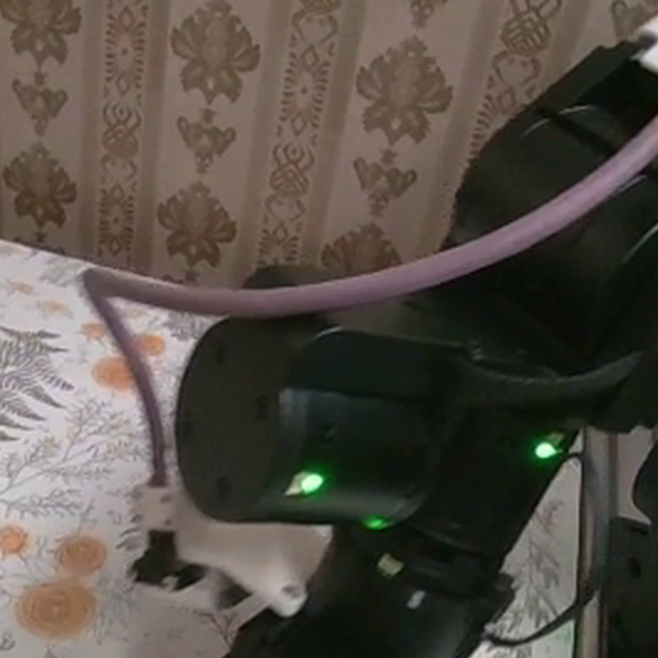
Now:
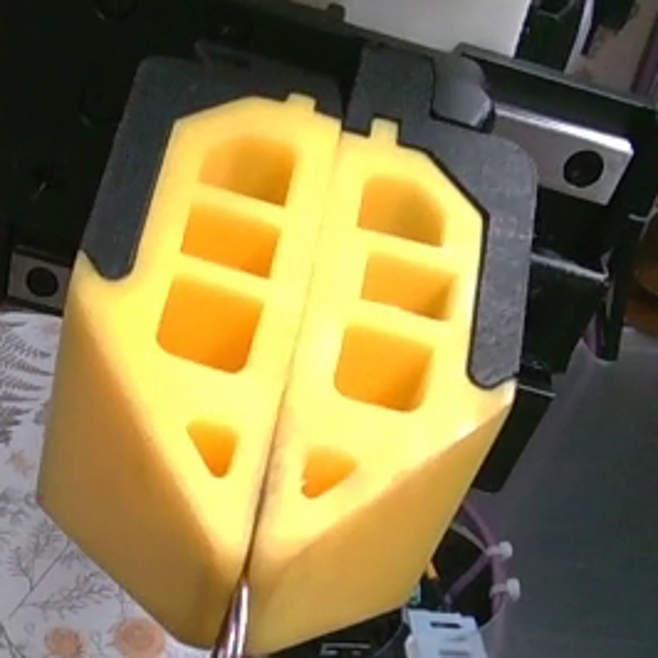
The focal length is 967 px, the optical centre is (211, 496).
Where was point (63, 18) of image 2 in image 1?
moved
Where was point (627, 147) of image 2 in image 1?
moved
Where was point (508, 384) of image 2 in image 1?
moved
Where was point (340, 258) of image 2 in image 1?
out of view
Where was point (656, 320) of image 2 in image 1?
out of view
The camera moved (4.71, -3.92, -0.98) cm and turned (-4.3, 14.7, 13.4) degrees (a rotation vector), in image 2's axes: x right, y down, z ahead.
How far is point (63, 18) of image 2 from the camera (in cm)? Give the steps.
Match in image 1: it moved, so can't triangulate
Depth by eye ≈ 13.6 cm
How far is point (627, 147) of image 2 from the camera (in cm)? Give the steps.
Match in image 1: it moved, so can't triangulate
Depth by eye ≈ 14.5 cm
